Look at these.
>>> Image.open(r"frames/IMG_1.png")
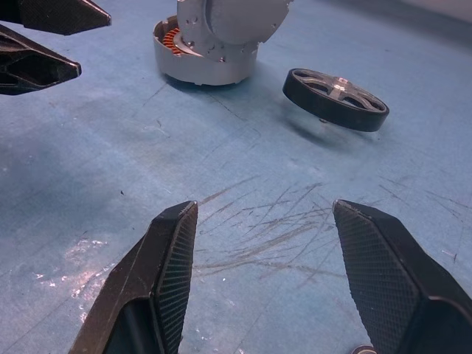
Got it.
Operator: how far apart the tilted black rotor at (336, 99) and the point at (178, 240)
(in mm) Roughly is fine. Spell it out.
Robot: one hundred eighty millimetres
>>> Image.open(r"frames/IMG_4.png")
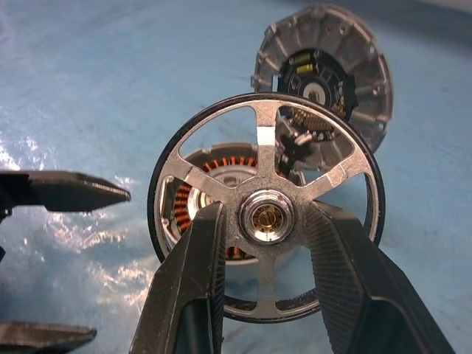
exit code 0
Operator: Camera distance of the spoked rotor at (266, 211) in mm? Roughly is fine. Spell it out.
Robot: ninety-nine millimetres
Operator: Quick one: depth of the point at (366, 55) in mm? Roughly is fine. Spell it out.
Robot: one hundred thirty-two millimetres
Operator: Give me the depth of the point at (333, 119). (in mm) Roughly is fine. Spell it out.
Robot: one hundred five millimetres
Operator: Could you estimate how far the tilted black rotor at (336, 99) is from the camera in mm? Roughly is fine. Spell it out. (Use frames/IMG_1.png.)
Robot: two hundred fourteen millimetres
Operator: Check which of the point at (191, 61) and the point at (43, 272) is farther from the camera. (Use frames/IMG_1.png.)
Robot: the point at (191, 61)
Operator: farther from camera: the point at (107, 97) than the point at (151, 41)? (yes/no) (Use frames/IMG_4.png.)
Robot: no
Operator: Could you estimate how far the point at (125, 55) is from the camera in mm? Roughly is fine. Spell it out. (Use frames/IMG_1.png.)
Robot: two hundred ninety-three millimetres
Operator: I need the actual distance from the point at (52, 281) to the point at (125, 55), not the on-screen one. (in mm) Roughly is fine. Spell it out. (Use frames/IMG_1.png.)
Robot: two hundred thirty-two millimetres
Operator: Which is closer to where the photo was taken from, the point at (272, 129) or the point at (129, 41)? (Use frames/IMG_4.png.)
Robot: the point at (272, 129)
